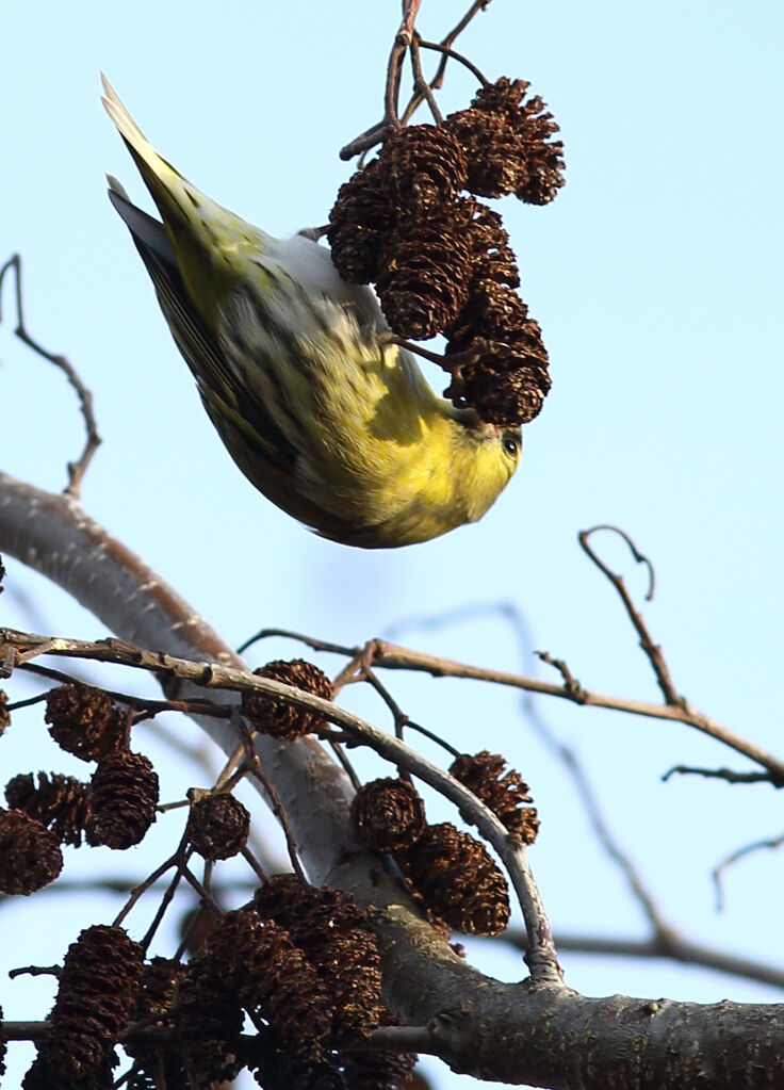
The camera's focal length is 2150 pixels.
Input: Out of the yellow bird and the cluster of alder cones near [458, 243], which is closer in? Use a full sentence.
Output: Looking at the yellow bird and the cluster of alder cones near [458, 243], the camera sits closer to the cluster of alder cones.
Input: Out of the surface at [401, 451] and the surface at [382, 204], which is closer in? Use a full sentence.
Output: Looking at the surface at [401, 451] and the surface at [382, 204], the camera sits closer to the surface at [382, 204].
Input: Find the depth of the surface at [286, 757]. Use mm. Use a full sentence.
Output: The surface at [286, 757] lies at roughly 386 mm from the camera.
